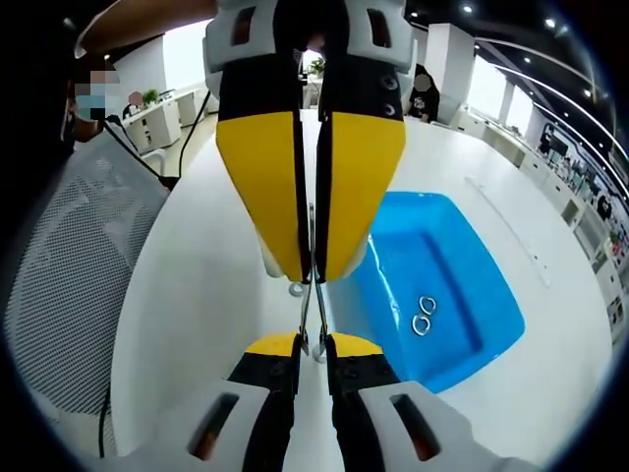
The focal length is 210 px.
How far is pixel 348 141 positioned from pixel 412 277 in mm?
169

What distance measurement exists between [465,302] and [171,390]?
26.9cm

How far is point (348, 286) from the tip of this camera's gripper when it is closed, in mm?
61

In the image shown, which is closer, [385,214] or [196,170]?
[385,214]

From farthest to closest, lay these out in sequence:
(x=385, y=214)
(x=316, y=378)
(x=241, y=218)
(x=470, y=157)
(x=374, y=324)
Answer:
(x=470, y=157), (x=241, y=218), (x=385, y=214), (x=374, y=324), (x=316, y=378)

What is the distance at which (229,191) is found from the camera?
26.8 centimetres

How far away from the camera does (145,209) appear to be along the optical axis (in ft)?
0.745

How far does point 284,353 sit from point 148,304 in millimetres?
162

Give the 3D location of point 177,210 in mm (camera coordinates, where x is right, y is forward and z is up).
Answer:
(-191, 238, 41)

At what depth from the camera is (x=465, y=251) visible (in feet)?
0.545

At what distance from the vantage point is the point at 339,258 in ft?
0.192

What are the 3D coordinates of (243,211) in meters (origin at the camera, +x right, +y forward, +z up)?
(-0.088, 0.239, 0.035)

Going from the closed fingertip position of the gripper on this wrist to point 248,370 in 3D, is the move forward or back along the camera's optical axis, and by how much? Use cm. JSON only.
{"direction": "back", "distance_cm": 5.8}

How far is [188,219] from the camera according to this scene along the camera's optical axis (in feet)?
0.743

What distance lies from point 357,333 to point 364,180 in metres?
0.132

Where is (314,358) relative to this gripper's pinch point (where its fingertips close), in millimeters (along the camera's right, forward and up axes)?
(-6, 9, -24)

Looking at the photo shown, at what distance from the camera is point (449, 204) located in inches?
7.38

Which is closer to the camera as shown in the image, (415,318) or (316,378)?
(316,378)

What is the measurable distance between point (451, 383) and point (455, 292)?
4.11 inches

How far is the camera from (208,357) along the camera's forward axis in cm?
12.6

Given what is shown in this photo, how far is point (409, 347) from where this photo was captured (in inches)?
5.39

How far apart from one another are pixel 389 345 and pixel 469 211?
27.5cm

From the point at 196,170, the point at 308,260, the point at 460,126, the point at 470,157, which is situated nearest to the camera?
the point at 308,260

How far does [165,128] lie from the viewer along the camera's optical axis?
7.127ft

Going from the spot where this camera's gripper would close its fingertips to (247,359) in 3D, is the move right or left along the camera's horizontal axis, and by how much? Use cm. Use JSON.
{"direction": "left", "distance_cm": 3.3}

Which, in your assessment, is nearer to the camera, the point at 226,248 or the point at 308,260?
the point at 308,260

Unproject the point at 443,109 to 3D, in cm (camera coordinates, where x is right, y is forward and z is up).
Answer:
(134.0, 156.5, 138.0)
